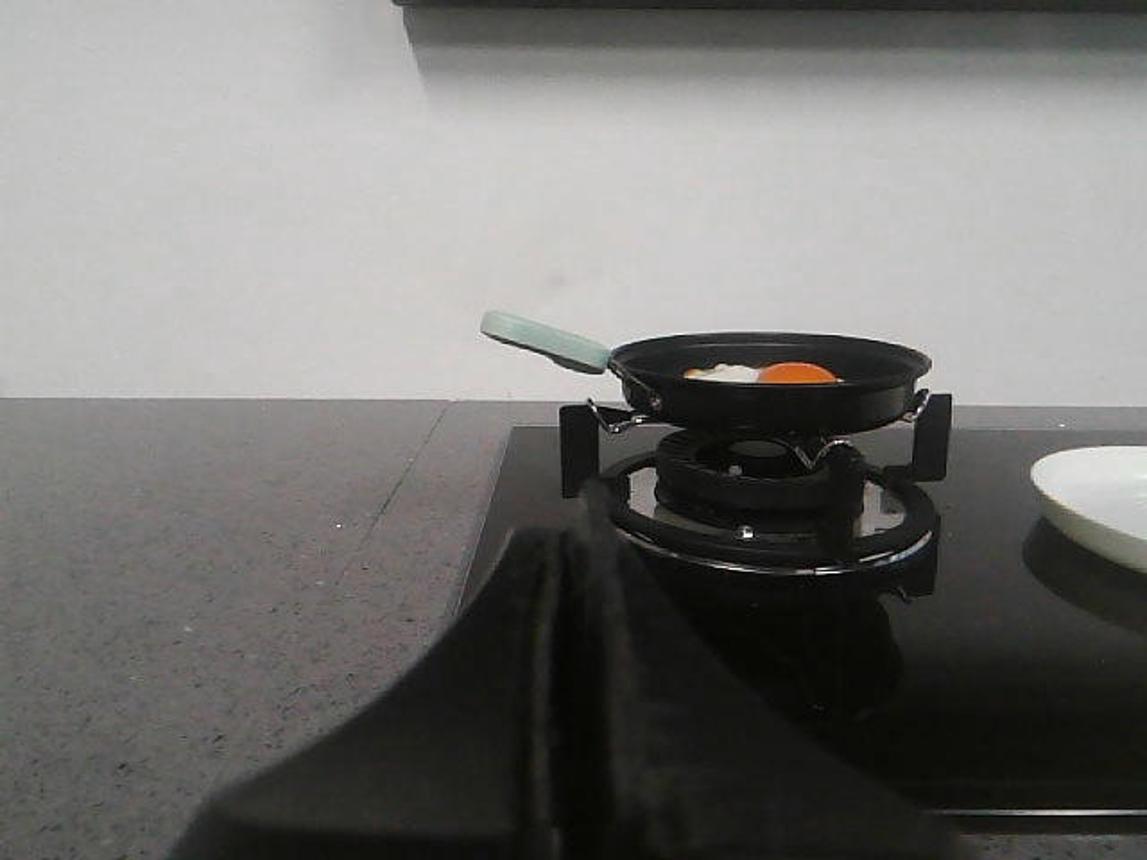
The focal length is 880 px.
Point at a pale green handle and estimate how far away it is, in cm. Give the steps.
Pixel: (542, 339)
Edges: (483, 322), (609, 364)
Apparent span = √((609 − 483)² + (364 − 322)²) = 133 px
True span ≈ 6.2 cm
Depth = focal length × true span / apparent span = 880 × 6.2 / 133 = 41.0 cm
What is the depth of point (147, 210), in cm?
72.0
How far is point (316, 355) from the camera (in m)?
0.751
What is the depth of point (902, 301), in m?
0.733
